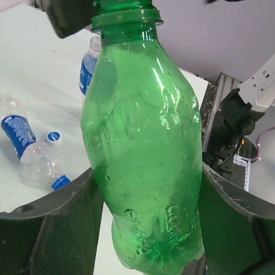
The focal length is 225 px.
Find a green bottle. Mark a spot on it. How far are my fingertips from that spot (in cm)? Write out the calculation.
Where the fingertips would meet: at (151, 165), depth ≈ 14.9 cm
Green bottle: at (141, 132), depth ≈ 9.7 cm
Ahead = object depth - fingertip depth = 9.7 - 14.9 = -5.2 cm
Right of the fingertips ≈ -0.4 cm
Down from the fingertips ≈ -2.1 cm
Distance = √(ahead² + right² + down²) = √((-5.2)² + (-0.4)² + (-2.1)²) = 5.6 cm
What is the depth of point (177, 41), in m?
0.760
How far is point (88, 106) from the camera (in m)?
0.104
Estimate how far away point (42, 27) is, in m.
0.712
